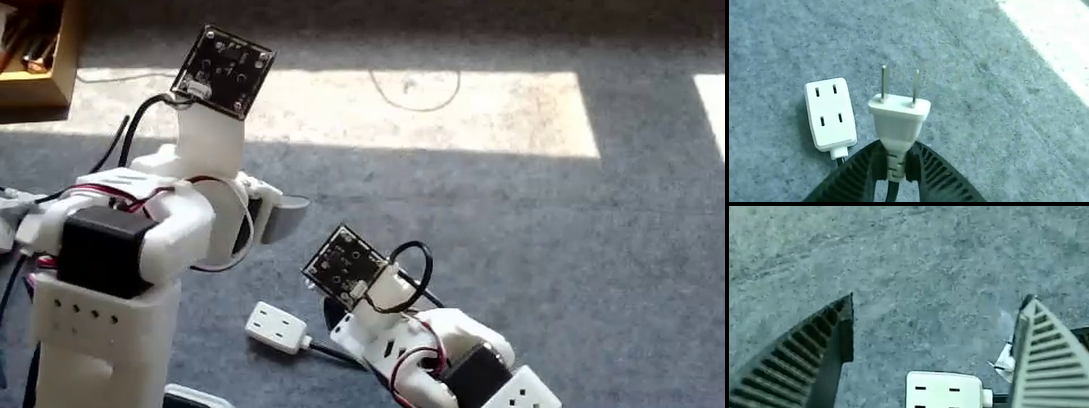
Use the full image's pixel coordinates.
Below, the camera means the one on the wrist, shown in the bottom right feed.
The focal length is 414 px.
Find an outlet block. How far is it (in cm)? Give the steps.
Position in the image: (946, 397)
Opposite edges: (905, 396), (992, 400)
Apparent size = √((992 - 905)² + (400 - 396)²) = 87 px
Physical size ≈ 5.6 cm
Depth = focal length · physical size / apparent size = 414 · 5.6 / 87 = 26.6 cm
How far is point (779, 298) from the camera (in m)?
0.306
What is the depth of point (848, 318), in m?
0.120
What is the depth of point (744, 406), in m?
0.085
